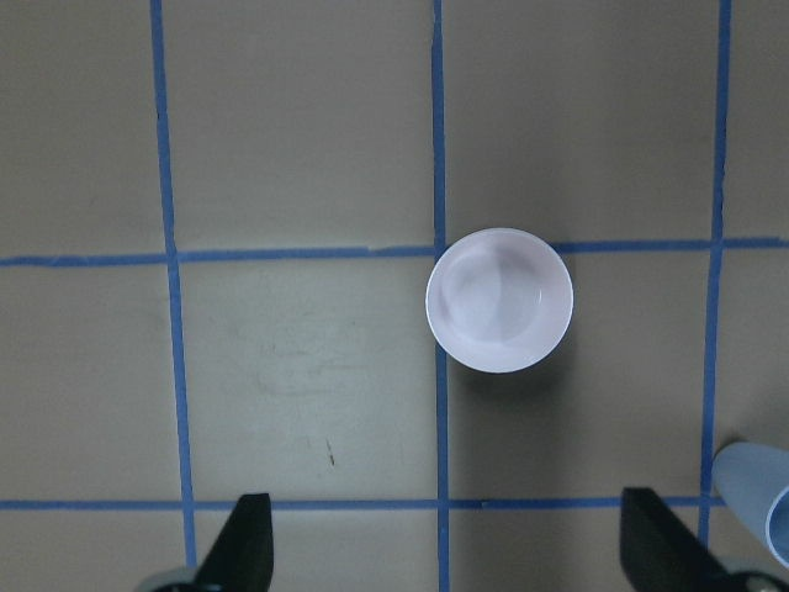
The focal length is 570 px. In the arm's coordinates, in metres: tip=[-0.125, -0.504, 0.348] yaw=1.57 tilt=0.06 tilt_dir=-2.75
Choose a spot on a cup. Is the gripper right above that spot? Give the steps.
Cup: pixel (748, 471)
Where the gripper would land: (424, 340)
Offset right in the image ≈ 0.259 m
Offset up in the image ≈ -0.106 m
Image right, in the arm's axes = (cos(yaw), sin(yaw)) = (cos(1.57), sin(1.57)) = (0.001, 1.000)
Image up, in the arm's axes = (-sin(yaw), cos(yaw)) = (-1.000, 0.001)
Move = offset right * image right + offset up * image up = 0.259 * (0.001, 1.000) + (-0.106) * (-1.000, 0.001) = (0.106, 0.259) m
Goal = tip + move = (-0.125, -0.504) + (0.106, 0.259) = (-0.019, -0.245) m
Distance to move = sqrt(0.106^2 + 0.259^2) = 0.280 m
Lined up (within 0.02 m)? 0.280 >= 0.02, so no
